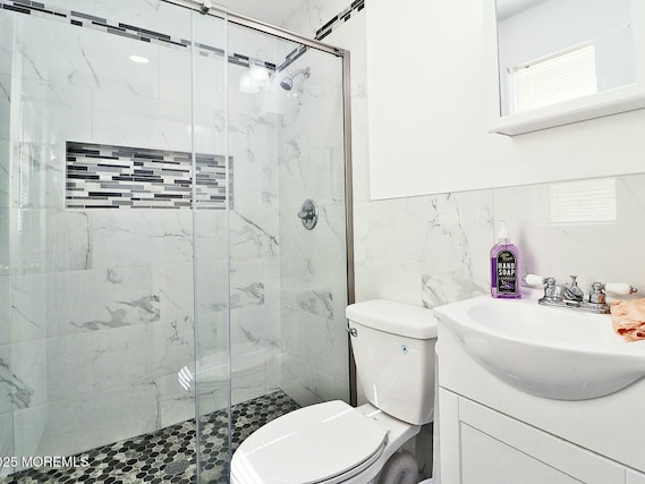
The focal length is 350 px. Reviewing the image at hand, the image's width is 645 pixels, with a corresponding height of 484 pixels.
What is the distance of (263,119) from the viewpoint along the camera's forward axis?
1.85 m

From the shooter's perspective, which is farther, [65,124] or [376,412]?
[65,124]

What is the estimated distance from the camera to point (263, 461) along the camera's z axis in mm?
980

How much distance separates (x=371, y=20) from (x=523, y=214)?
115 cm

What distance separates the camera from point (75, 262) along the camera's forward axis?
175cm

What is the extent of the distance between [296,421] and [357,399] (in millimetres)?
623

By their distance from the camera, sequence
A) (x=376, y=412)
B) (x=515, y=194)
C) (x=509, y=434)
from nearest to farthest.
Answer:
(x=509, y=434)
(x=515, y=194)
(x=376, y=412)

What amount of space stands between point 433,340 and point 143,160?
1.73 m

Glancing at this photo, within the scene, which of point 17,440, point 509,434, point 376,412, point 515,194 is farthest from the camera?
point 17,440

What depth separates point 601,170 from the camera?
0.86 meters

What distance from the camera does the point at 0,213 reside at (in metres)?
1.52

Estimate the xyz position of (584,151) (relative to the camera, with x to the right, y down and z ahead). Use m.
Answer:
(0.70, -0.24, 0.88)

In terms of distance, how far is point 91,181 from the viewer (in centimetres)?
179

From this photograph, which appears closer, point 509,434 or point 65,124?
point 509,434

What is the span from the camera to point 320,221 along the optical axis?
1780 millimetres

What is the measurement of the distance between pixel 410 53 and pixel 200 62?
0.81 m

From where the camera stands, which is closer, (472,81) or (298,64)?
(472,81)

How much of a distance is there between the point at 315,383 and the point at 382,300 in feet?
2.24

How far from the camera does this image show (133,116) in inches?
73.2

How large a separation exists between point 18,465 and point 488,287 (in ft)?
6.95

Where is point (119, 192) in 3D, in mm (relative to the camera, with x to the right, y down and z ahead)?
(-1055, -260, 1852)

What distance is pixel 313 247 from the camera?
5.96 ft

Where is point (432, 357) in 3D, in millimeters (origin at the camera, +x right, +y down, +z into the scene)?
(356, 373, 1098)
